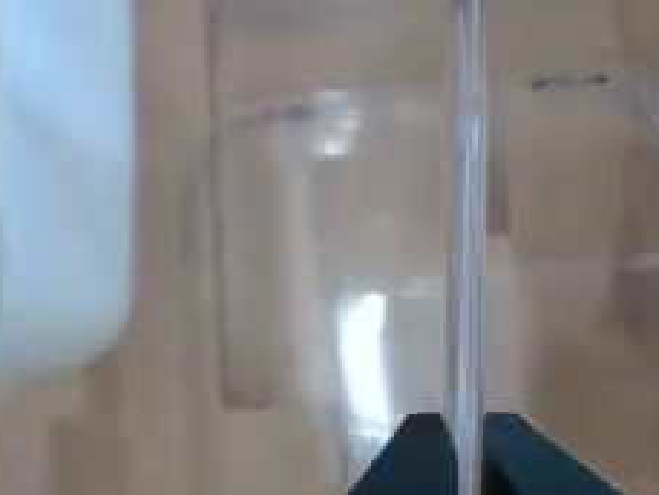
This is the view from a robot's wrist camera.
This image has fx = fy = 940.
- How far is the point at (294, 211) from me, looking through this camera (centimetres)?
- 27.7 cm
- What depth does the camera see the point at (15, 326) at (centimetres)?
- 28.8 cm
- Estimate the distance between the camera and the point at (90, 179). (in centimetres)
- 29.1 cm
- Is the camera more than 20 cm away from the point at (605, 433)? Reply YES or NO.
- YES
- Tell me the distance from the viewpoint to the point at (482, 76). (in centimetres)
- 26.9 cm
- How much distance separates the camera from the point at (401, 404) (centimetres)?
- 26.2 cm
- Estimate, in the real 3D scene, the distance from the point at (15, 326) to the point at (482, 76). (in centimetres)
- 15.6 cm
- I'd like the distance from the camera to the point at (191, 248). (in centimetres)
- 28.3 cm
